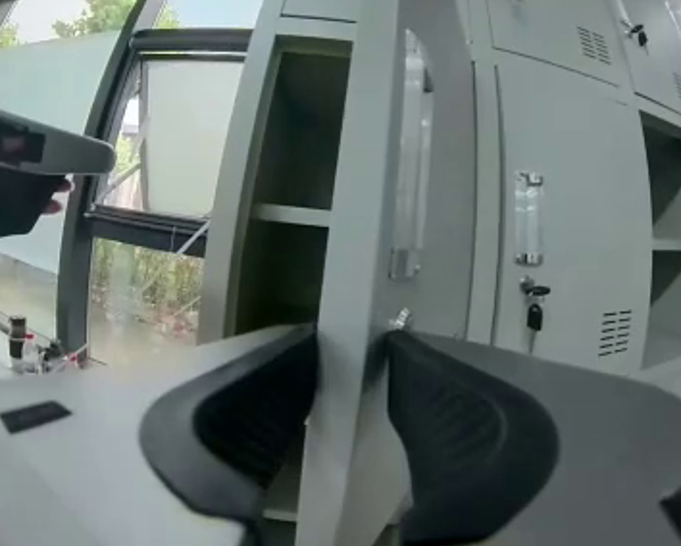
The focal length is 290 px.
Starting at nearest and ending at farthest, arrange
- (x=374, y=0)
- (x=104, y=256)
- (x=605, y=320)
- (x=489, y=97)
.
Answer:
(x=374, y=0) < (x=489, y=97) < (x=605, y=320) < (x=104, y=256)

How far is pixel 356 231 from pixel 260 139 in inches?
10.30

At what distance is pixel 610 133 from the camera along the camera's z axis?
0.292 meters

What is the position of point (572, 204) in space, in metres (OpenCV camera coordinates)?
(0.296, -0.069, 0.302)

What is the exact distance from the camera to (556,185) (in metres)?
0.299

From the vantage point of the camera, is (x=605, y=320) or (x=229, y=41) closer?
(x=605, y=320)

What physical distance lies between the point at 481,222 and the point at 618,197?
0.238 m

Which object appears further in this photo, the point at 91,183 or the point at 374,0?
the point at 91,183

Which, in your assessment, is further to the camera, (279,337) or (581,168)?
(581,168)

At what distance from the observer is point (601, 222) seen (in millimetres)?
307

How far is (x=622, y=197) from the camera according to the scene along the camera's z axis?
0.997 feet

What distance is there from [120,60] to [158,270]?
97.6 centimetres

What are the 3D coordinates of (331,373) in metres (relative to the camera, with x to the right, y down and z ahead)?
(-0.003, 0.038, 0.112)

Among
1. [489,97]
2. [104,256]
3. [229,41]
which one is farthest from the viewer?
[104,256]

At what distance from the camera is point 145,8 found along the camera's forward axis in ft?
2.770

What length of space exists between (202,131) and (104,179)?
19.30 inches

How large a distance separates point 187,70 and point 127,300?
1143 mm

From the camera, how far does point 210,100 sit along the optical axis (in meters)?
1.070

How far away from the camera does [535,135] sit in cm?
29.1

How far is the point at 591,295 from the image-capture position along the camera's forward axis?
1.040 feet

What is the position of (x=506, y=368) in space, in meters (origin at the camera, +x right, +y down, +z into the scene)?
(0.044, 0.028, 0.075)

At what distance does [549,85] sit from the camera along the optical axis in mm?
283

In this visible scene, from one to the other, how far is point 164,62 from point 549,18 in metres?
1.499
